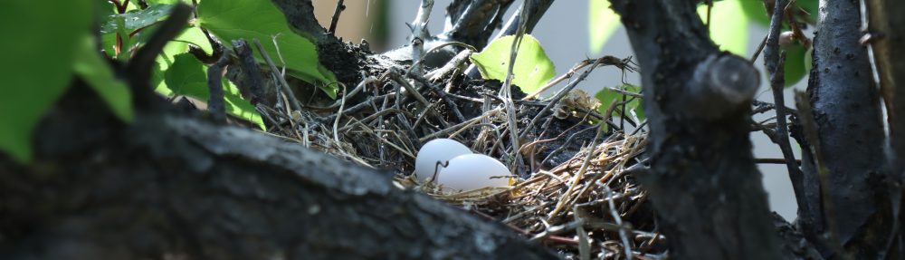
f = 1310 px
[request] Give me the direct distance from the white egg at [473, 173] to the sunlit leaf at [197, 87]. Roughly is fine.
[reply] 5 in
[request] How do the sunlit leaf at [197, 87] and the surface at [694, 45] compare, which is closer to the camera?
[reply] The surface at [694, 45]
[request] Tell me the distance from the camera to the white egg at [473, 173]. Roughly is fine.
[reply] 21 in
